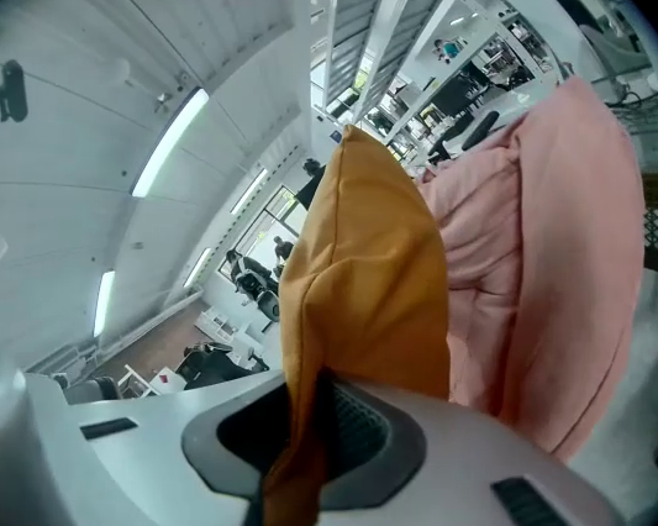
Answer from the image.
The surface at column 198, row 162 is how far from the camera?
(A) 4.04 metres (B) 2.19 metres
(B) 2.19 metres
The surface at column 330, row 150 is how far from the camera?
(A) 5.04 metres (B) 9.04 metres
(A) 5.04 metres
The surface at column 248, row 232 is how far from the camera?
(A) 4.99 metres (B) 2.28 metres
(A) 4.99 metres
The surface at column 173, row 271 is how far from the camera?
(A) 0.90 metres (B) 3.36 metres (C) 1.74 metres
(B) 3.36 metres
